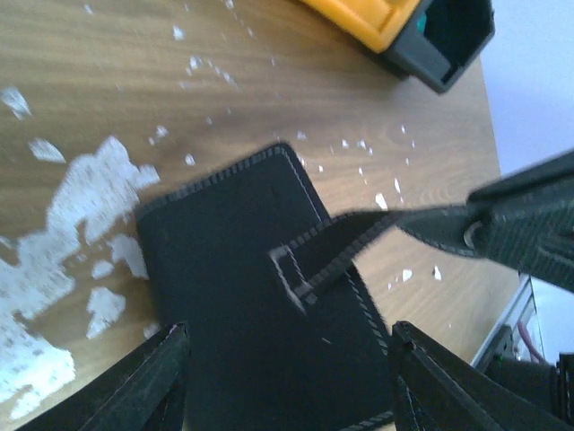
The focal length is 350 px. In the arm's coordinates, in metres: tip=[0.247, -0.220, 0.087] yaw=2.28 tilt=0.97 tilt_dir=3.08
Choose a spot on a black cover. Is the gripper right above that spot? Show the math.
Black cover: at (275, 367)
Spot straight below the gripper: (201, 332)
Gap right in the picture ≈ 0.016 m
Gap up in the picture ≈ -0.012 m
Picture right, in the arm's axes = (cos(yaw), sin(yaw)) = (cos(2.28), sin(2.28)) = (-0.651, 0.759)
Picture up, in the arm's axes = (-sin(yaw), cos(yaw)) = (-0.759, -0.651)
Move = gap right × picture right + gap up × picture up = 0.016 × (-0.651, 0.759) + (-0.012) × (-0.759, -0.651) = (-0.001, 0.020) m
Goal = tip + move = (0.247, -0.220) + (-0.001, 0.020) = (0.246, -0.200) m
Length of the move = √((-0.001)² + 0.020²) = 0.02002 m
Lined up (within 0.02 m)? 0.02002 ≥ 0.02, so no
